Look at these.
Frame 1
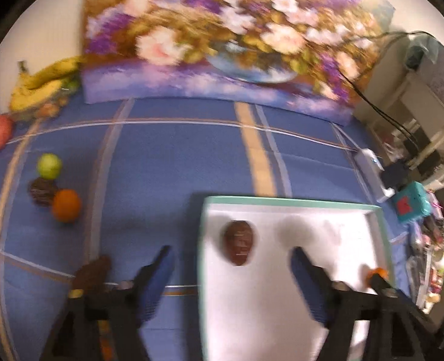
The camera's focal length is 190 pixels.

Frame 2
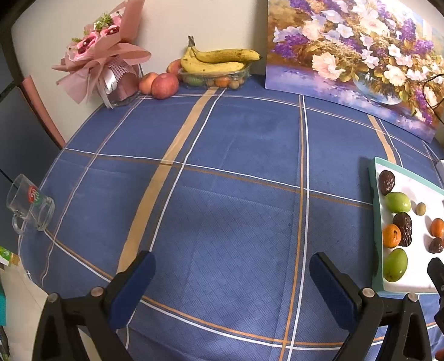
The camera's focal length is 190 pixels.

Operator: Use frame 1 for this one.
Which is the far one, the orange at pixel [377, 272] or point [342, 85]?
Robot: I think point [342, 85].
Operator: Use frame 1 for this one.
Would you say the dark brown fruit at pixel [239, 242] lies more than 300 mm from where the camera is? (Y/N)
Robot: N
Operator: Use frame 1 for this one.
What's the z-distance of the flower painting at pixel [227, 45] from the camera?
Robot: The flower painting at pixel [227, 45] sits about 244 mm away.
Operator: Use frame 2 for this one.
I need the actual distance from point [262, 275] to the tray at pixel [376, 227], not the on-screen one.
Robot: Just about 184 mm.
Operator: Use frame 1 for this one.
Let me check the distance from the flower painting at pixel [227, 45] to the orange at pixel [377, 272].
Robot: It comes to 414 mm.
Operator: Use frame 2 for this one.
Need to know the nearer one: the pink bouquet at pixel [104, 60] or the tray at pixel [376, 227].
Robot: the tray
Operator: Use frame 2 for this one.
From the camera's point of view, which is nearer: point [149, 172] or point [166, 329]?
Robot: Pretty sure it's point [166, 329].
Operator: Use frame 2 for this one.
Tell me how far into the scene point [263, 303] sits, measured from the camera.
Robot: 172 mm, roughly.
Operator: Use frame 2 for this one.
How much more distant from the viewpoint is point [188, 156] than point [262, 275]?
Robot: Around 119 mm, I think.
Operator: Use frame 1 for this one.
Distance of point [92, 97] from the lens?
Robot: I'd estimate 259 mm.
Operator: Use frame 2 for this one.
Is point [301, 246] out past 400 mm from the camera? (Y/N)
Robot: N
